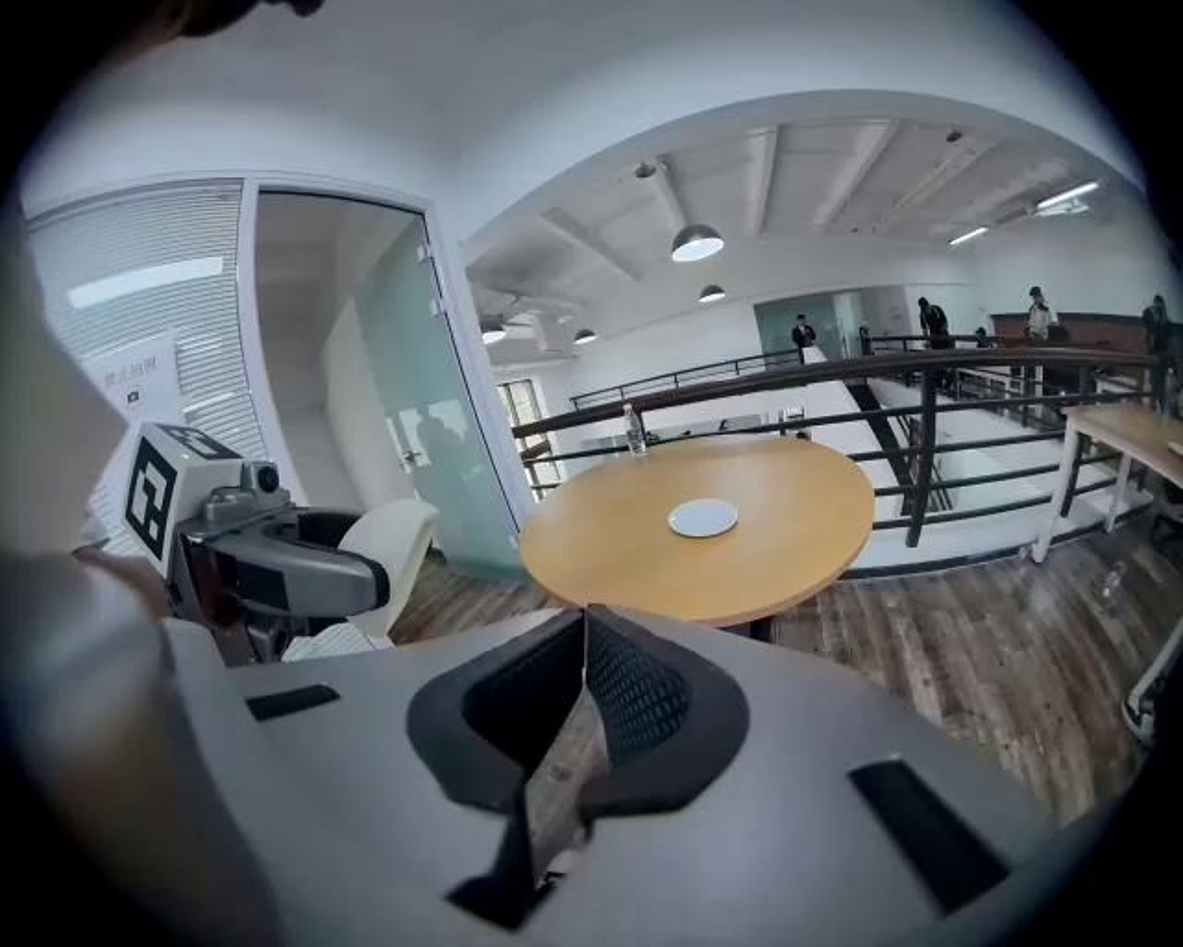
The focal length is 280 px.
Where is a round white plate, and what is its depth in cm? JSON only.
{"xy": [699, 518], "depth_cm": 59.3}
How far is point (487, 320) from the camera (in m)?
3.811
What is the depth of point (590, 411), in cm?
145.0
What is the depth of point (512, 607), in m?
1.632
